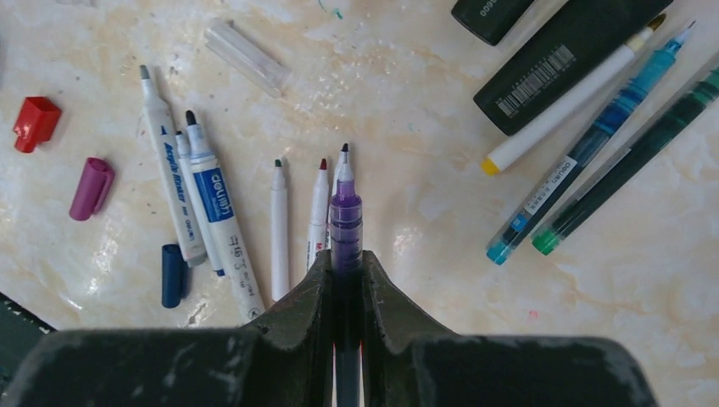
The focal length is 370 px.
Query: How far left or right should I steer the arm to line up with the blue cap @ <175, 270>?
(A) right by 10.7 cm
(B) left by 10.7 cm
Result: (B) left by 10.7 cm
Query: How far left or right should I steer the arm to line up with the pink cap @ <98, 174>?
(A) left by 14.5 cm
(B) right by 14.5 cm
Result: (A) left by 14.5 cm
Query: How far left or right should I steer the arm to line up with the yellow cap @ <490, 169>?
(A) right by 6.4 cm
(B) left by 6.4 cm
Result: (A) right by 6.4 cm
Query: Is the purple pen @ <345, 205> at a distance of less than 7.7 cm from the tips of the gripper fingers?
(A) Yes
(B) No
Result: (A) Yes
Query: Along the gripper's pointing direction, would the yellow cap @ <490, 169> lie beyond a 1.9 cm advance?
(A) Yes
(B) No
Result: (A) Yes
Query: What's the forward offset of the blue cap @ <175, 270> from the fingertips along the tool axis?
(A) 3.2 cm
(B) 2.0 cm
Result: (A) 3.2 cm
